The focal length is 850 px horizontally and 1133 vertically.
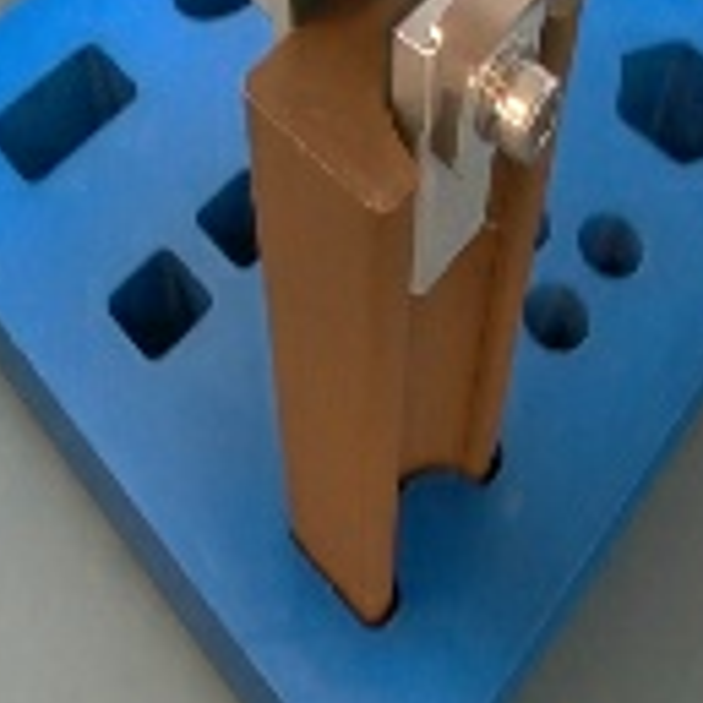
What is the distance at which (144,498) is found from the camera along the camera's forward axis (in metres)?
0.207

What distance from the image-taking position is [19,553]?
0.254 meters

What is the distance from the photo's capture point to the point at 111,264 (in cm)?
23.9

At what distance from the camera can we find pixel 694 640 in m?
0.245

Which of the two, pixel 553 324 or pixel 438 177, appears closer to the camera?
pixel 438 177

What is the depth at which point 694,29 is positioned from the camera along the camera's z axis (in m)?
0.284

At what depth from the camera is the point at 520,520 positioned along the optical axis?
20.7 centimetres

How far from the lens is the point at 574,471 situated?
21.3 cm

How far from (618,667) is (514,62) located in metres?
0.172

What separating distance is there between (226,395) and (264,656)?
55mm

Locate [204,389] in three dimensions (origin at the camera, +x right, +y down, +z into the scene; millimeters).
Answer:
(-39, 8, 222)

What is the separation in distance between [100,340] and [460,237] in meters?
0.126

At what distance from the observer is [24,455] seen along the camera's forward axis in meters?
0.269

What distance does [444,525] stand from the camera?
0.206 metres

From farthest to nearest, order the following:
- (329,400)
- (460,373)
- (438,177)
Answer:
(460,373) → (329,400) → (438,177)

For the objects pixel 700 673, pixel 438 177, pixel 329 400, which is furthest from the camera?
pixel 700 673

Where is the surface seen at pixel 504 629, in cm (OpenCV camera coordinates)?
(3.5, 4.8, 19.5)

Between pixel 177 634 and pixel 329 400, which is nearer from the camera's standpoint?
pixel 329 400

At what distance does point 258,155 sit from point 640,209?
157 millimetres

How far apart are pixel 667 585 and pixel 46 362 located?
0.184 m

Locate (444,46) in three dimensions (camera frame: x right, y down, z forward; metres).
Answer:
(0.012, -0.029, 0.110)

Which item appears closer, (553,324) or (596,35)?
(553,324)

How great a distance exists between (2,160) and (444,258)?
17.3 centimetres
